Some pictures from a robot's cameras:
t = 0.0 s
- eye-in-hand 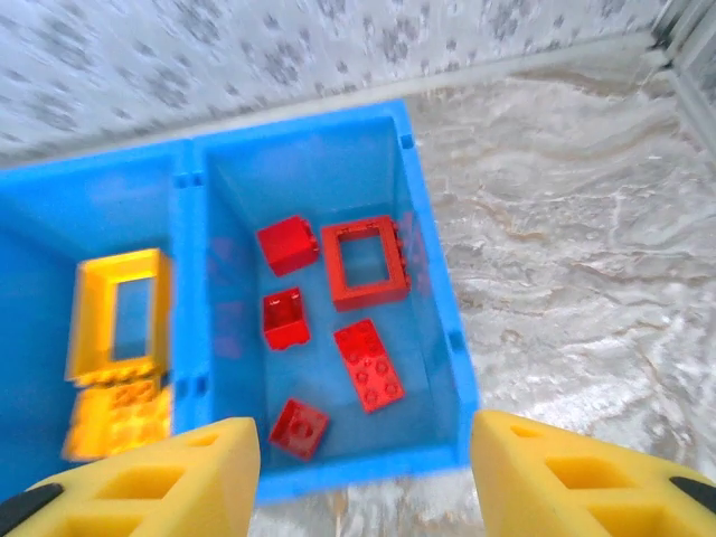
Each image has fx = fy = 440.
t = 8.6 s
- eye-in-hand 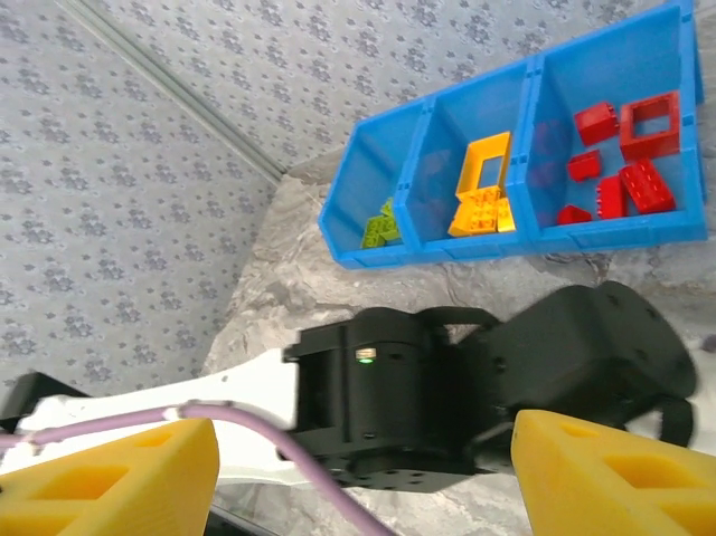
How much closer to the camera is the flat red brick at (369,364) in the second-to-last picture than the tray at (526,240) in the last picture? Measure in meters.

0.155 m

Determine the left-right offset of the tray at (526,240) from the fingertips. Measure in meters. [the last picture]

right: 0.183 m

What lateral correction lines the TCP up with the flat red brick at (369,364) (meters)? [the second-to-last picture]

right: 0.007 m

